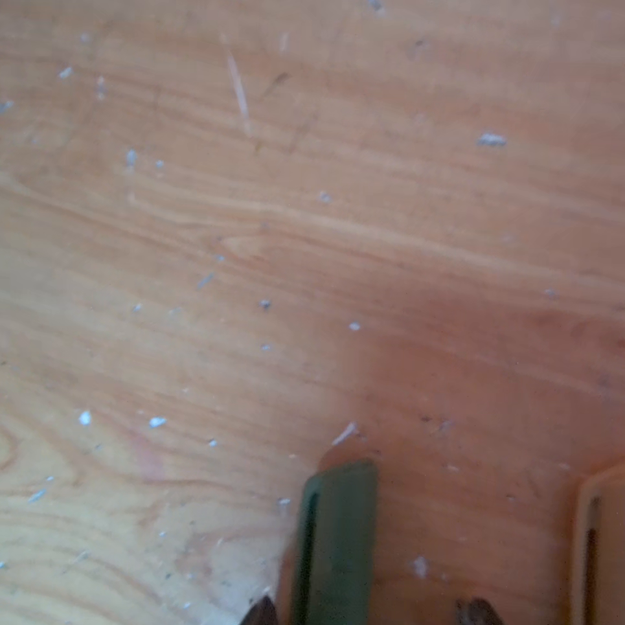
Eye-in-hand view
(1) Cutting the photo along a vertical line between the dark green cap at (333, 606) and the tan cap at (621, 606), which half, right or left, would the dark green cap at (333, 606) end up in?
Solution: Left.
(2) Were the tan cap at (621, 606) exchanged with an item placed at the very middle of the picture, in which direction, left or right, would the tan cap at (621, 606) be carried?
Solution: Left.
